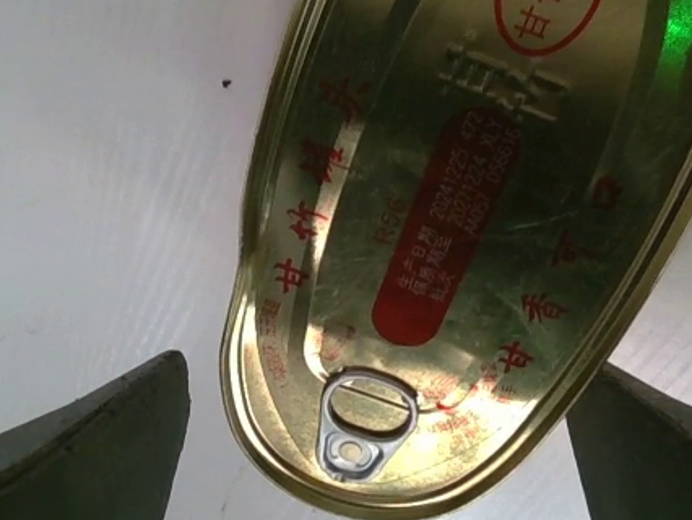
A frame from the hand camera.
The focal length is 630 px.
dist the spot at pixel <220, 75> to the flat oval tin at <509, 174>? Answer in a sentence.
Answer:
The segment joining the spot at pixel <220, 75> and the flat oval tin at <509, 174> has a length of 7.8 centimetres.
dist the spot at pixel <12, 52> to the spot at pixel <644, 398>? Answer in a sentence.
Answer:
The segment joining the spot at pixel <12, 52> and the spot at pixel <644, 398> has a length of 16.2 centimetres.
dist the spot at pixel <296, 454> to the spot at pixel <96, 408>? Answer in a sentence.
Answer:
The segment joining the spot at pixel <296, 454> and the spot at pixel <96, 408> has a length of 5.0 centimetres.
dist the spot at pixel <540, 34> to the spot at pixel <561, 410>? Answer in a sentence.
Answer:
The segment joining the spot at pixel <540, 34> and the spot at pixel <561, 410> has a length of 7.3 centimetres.
Depth reading at the spot at pixel <12, 52>? Answer in a sentence.
Answer:
Along the camera's viewing axis, the spot at pixel <12, 52> is 16.1 centimetres out.
How much further from the lens than the spot at pixel <96, 408> is the spot at pixel <220, 75>? Answer in a sentence.
Answer:
How much farther the spot at pixel <220, 75> is than the spot at pixel <96, 408> from the camera: 4.4 centimetres.
how far away is the spot at pixel <540, 34> from the camera in this shot
Answer in a sentence.
Answer:
The camera sees the spot at pixel <540, 34> at a depth of 9.7 centimetres.
At what distance from the camera does the flat oval tin at <509, 174> appear? Answer in a sentence.
Answer:
Judging by eye, the flat oval tin at <509, 174> is 10.8 centimetres from the camera.
